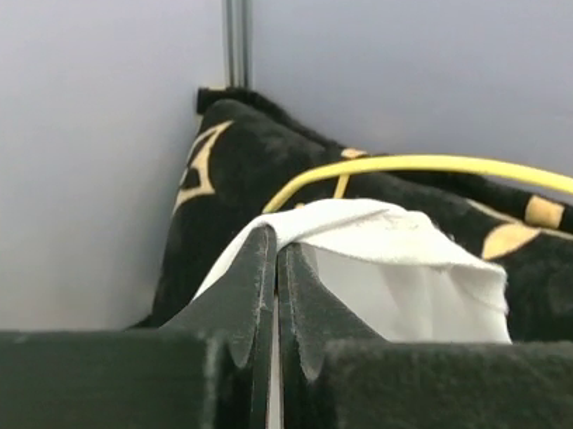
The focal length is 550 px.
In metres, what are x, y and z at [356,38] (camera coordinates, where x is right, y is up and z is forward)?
(0.087, 0.220, 0.672)

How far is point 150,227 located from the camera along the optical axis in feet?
2.647

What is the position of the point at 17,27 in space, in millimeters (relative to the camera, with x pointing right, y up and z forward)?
(-275, 191, 541)

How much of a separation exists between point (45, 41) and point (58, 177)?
6.36 inches

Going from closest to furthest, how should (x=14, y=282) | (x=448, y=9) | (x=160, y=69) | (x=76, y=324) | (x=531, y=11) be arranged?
1. (x=531, y=11)
2. (x=448, y=9)
3. (x=14, y=282)
4. (x=160, y=69)
5. (x=76, y=324)

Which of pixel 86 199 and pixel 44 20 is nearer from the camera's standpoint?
pixel 44 20

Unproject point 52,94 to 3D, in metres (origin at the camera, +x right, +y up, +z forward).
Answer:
(-0.262, 0.134, 0.601)

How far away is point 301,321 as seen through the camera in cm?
8.8

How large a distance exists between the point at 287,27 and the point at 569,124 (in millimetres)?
371

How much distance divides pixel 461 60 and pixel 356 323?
0.580 m

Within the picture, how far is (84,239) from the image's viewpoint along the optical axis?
718mm

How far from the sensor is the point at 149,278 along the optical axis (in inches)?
33.33

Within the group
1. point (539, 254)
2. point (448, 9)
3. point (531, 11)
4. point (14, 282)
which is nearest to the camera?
point (539, 254)

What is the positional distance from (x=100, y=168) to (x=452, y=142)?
1.441 feet

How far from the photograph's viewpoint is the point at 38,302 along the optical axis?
27.44 inches

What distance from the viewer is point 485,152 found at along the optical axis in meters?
0.635

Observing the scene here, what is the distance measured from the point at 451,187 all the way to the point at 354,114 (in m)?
0.183

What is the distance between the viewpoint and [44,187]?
0.639 metres

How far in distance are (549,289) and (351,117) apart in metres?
0.349

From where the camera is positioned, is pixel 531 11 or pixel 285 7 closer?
pixel 531 11

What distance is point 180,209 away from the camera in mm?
678

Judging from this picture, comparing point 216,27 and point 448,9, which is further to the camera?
point 216,27

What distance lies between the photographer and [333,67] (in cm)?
71.2
